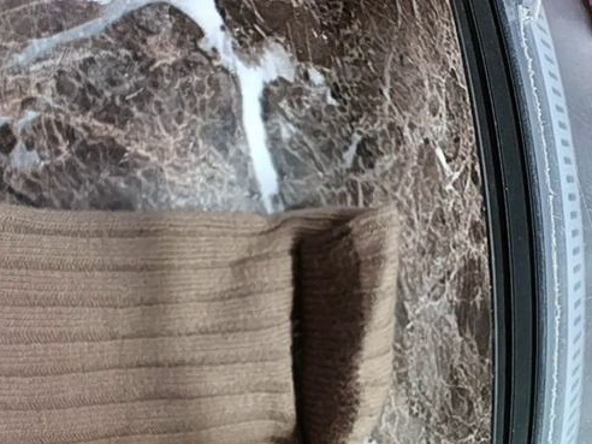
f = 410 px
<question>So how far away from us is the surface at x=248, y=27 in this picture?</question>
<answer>9.4cm</answer>
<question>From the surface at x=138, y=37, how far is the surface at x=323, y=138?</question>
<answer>5.2cm</answer>
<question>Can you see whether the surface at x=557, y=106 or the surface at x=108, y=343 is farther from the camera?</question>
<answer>The surface at x=557, y=106</answer>
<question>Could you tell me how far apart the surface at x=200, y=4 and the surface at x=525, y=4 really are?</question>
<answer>20.0cm</answer>
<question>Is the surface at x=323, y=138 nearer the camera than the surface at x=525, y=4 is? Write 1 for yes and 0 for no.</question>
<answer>1</answer>
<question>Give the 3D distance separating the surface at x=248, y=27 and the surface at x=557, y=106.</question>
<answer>20.4cm</answer>
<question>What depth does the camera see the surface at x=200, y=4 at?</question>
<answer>8.7cm</answer>
